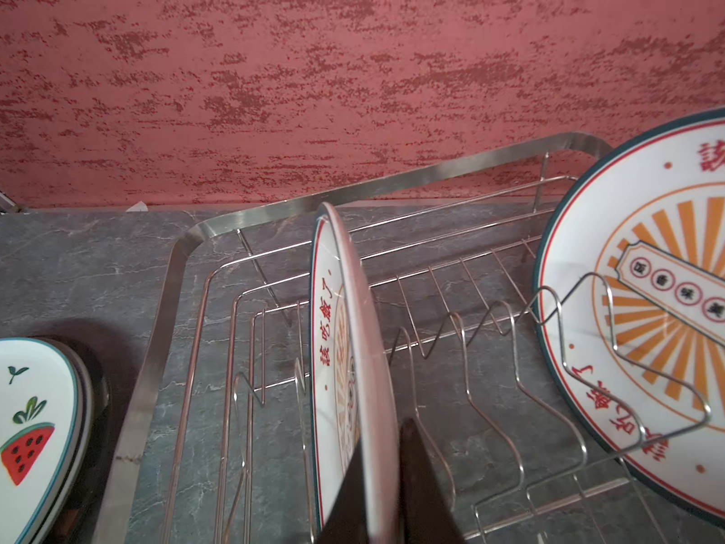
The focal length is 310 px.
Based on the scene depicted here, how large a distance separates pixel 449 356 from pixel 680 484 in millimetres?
141

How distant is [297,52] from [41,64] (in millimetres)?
263

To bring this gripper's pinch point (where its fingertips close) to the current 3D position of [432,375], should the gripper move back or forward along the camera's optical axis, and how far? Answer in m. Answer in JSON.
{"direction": "forward", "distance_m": 0.148}

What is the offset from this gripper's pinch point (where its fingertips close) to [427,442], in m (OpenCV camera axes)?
(0.041, 0.065, 0.122)

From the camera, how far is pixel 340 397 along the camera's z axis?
0.180 metres

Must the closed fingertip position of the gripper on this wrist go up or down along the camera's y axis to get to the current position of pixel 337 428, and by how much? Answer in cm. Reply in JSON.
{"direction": "down", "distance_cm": 3.8}

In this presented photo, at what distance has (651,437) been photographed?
0.161 meters

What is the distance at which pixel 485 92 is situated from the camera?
10.94 inches

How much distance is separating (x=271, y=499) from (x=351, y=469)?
7.26 inches

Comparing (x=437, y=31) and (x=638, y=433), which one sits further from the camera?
(x=437, y=31)

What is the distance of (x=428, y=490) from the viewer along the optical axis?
6.9cm

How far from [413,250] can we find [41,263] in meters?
0.443

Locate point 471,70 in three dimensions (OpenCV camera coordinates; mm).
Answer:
(100, -170, 265)

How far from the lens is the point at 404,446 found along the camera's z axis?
0.081 meters

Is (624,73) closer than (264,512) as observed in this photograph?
No

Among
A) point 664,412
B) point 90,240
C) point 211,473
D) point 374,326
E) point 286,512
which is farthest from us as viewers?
point 90,240

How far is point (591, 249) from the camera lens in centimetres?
19.2

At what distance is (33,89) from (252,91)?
240 mm

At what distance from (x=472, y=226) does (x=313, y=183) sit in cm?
20.5

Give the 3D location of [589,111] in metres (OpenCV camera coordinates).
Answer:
(0.221, -0.146, 0.276)

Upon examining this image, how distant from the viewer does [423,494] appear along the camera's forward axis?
66 mm

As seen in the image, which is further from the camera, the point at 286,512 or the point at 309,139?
the point at 309,139

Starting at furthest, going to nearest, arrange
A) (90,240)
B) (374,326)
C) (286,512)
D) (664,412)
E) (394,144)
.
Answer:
(90,240) → (394,144) → (286,512) → (664,412) → (374,326)

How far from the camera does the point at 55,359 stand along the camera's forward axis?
26.1cm

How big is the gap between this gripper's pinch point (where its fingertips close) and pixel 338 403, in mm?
93

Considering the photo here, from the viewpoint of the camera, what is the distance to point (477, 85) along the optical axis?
10.80 inches

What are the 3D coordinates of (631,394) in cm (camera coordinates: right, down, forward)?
(16.2, 6.9, 17.3)
